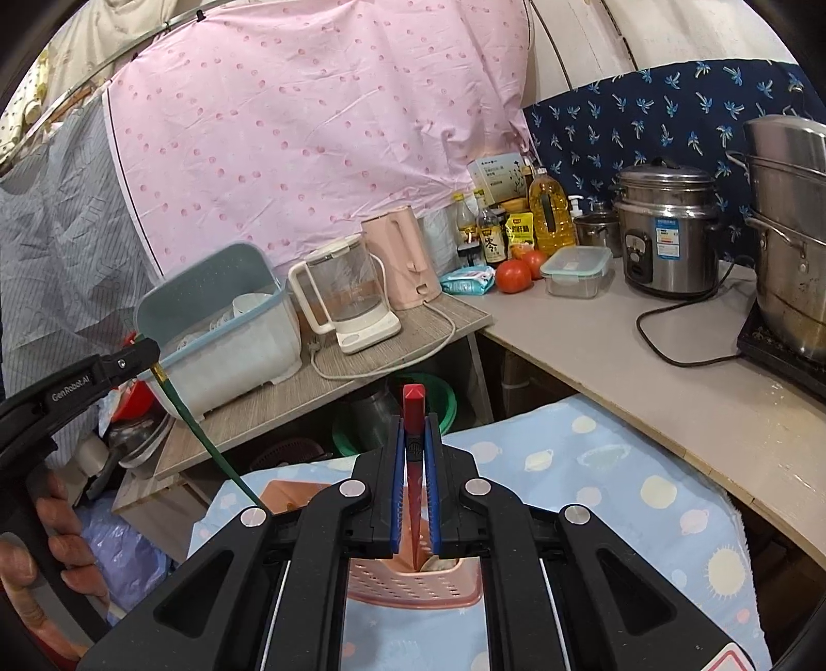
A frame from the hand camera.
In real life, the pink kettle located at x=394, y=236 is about 238 mm long.
